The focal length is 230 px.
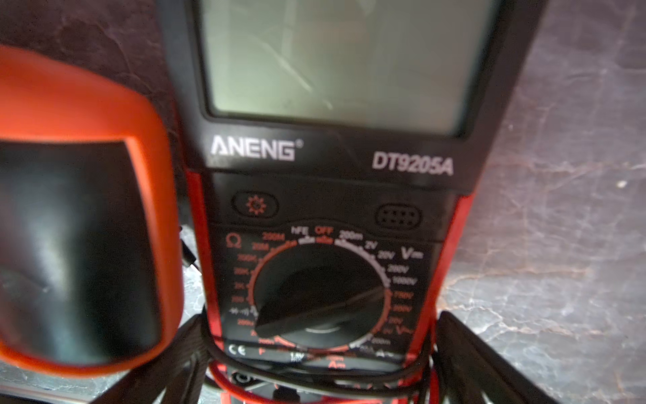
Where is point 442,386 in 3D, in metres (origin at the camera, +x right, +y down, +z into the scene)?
(0.047, 0.067, 0.086)

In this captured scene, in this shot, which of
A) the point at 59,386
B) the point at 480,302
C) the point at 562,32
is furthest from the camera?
the point at 59,386

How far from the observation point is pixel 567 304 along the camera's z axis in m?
0.110

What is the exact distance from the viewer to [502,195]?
0.089m

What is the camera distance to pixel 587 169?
0.084 m

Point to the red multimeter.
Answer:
(332, 210)

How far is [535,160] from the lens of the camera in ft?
0.272

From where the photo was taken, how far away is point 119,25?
0.231ft

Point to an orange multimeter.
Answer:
(87, 105)

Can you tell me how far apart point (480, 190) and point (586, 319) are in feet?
0.320

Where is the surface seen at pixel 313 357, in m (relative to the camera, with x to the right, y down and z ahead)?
(-0.002, 0.054, 0.082)

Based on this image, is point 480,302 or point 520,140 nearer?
point 520,140

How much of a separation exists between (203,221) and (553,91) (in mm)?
117

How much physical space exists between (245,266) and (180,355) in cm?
3.5

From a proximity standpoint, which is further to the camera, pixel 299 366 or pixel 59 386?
pixel 59 386

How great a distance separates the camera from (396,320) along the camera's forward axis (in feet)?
0.249

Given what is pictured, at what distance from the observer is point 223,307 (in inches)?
3.06

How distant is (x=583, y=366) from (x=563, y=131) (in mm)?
138

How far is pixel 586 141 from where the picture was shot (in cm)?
8.0
